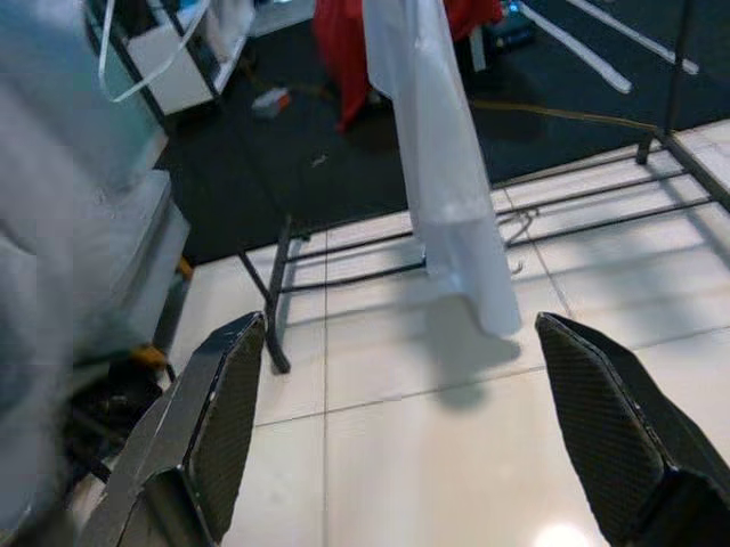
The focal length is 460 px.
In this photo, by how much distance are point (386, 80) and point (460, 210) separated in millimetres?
270

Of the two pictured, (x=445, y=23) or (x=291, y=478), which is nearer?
(x=445, y=23)

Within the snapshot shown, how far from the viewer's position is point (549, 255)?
1169mm

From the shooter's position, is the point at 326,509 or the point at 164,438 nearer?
the point at 164,438

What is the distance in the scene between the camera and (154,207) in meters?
1.16

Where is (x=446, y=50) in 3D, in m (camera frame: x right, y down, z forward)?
(0.117, -0.299, 0.639)

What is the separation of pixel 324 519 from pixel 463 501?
10.35 inches

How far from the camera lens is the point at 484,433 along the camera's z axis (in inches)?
34.80

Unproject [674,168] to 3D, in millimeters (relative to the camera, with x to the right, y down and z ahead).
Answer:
(854, -266, 1248)

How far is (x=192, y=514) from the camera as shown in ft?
0.23

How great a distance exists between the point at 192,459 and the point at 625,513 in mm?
71

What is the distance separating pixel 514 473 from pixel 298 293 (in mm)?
735

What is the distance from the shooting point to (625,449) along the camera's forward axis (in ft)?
0.25

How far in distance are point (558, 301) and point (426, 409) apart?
400 millimetres

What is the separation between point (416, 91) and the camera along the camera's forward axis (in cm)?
66.5

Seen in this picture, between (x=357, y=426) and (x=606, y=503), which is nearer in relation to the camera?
(x=606, y=503)

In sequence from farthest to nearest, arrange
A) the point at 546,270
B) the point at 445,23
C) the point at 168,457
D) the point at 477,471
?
the point at 546,270 > the point at 477,471 > the point at 445,23 > the point at 168,457

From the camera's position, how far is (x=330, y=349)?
114.1 centimetres

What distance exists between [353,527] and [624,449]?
0.89 metres

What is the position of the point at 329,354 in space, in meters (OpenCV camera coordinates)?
(-0.083, 0.220, 1.129)

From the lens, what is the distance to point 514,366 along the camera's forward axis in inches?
38.14

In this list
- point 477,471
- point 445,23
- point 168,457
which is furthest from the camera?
point 477,471

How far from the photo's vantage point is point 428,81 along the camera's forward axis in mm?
660
